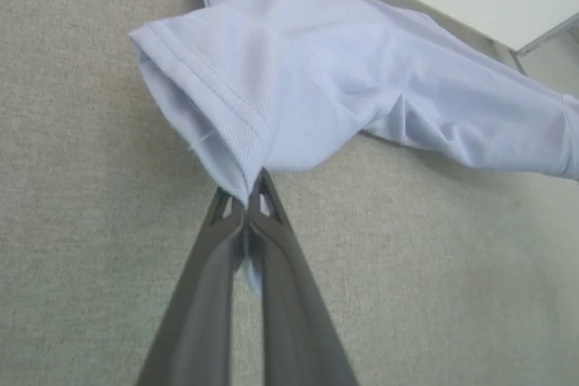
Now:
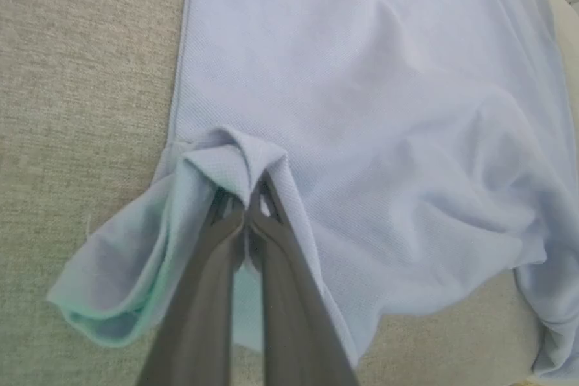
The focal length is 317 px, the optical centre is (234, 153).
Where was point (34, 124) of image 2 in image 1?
[36, 299]
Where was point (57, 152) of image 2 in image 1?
[53, 318]
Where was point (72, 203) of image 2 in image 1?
[65, 357]
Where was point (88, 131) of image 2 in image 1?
[76, 298]
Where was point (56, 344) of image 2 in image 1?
out of view
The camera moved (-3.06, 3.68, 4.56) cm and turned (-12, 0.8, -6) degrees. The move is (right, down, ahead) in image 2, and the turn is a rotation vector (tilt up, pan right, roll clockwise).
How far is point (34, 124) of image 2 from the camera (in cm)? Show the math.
Same point in image 1: (36, 299)
Lens distortion: small
With the camera's turn undone = (36, 299) rotated by (12, -0.8, 6) degrees = (32, 206)
Shift in y = 206 - 124 = 82 px
Pixels from centre = 206 - 153 = 53 px
Depth = (focal length * move down - pixels from centre * move ahead) / shift = (317 * 3.68 - 53 * 4.56) / 82 = (1166.56 - 241.68) / 82 = 924.88 / 82 = 11.3 cm
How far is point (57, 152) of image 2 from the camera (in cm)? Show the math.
Same point in image 1: (53, 318)
Lens distortion: small
With the camera's turn undone = (53, 318) rotated by (12, -0.8, 6) degrees = (49, 224)
Shift in y = 224 - 152 = 72 px
Pixels from centre = 224 - 153 = 71 px
Depth = (focal length * move down - pixels from centre * move ahead) / shift = (317 * 3.68 - 71 * 4.56) / 72 = (1166.56 - 323.76) / 72 = 842.8 / 72 = 11.7 cm
